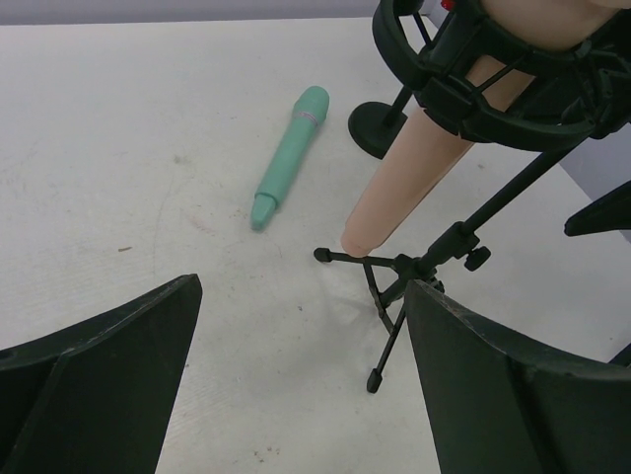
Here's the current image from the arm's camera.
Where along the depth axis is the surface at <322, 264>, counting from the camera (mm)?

440 millimetres

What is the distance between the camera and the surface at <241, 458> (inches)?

12.7 inches

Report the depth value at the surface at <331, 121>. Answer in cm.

56.4 centimetres

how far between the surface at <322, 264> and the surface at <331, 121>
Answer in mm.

236 millimetres

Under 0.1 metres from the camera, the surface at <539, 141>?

no

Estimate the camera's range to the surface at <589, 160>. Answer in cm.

68.9 centimetres

